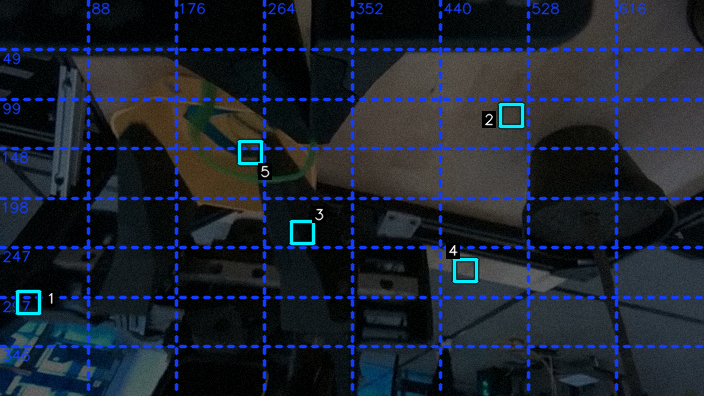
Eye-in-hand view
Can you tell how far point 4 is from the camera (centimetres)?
63.4
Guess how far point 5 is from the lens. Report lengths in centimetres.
45.8
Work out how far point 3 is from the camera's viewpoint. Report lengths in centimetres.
13.3
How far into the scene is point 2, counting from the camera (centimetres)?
36.1
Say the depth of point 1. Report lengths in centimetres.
15.2
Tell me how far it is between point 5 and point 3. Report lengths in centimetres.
35.0
